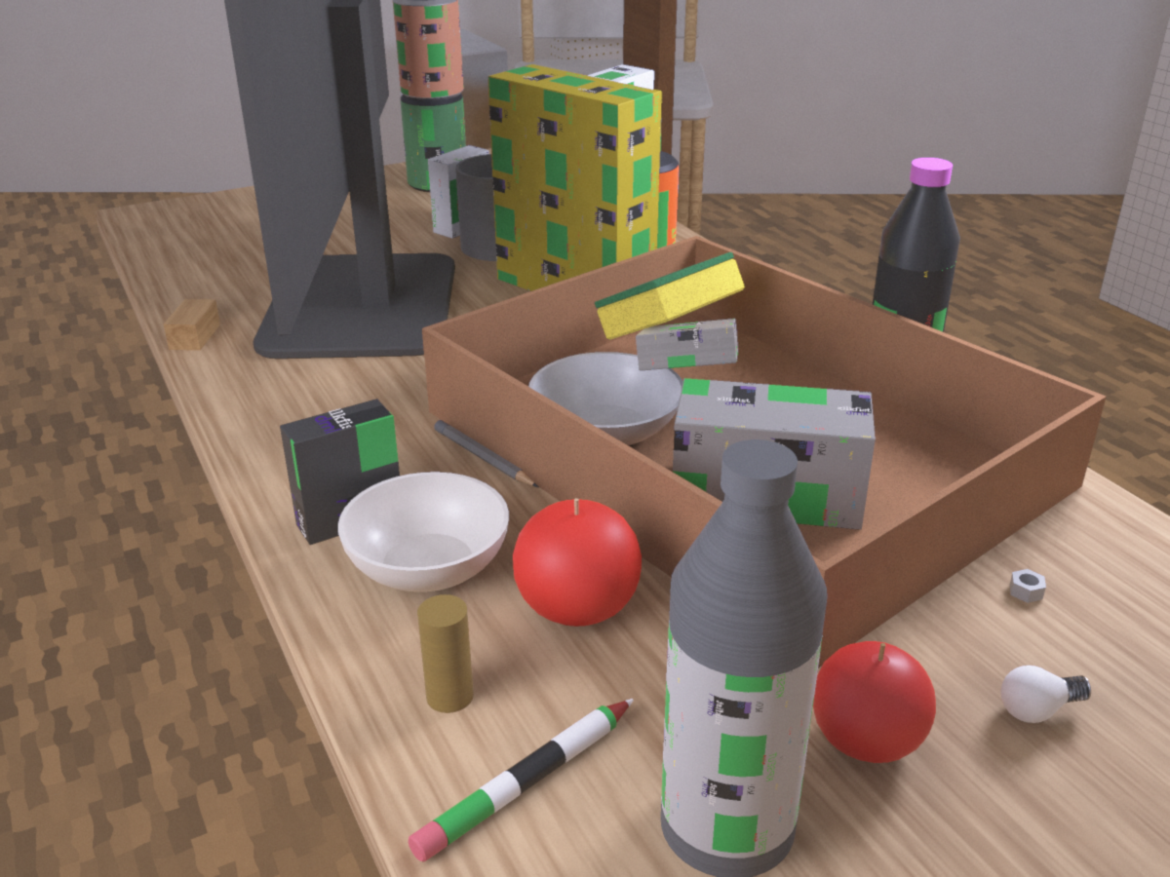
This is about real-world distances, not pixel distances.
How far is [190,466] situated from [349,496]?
1.381 metres

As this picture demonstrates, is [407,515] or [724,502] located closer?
[724,502]

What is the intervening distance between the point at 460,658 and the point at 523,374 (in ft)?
1.280

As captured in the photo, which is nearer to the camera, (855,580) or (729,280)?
(855,580)

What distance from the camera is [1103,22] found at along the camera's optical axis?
3.000m

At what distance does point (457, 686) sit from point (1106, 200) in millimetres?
3098

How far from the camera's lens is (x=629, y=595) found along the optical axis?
0.681 m

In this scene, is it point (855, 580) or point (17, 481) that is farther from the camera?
point (17, 481)

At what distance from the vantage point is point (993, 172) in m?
3.215

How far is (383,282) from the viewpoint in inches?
41.68

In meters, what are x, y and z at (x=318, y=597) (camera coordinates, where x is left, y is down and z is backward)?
(0.169, 0.101, -0.724)

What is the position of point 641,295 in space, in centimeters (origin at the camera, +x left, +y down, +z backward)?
(-4.3, -11.1, -88.3)

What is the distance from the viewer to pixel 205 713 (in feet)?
4.974

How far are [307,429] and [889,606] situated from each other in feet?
1.264

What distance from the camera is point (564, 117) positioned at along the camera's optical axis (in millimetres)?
1007

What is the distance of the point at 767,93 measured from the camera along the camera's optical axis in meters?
3.112

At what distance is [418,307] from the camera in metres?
1.074
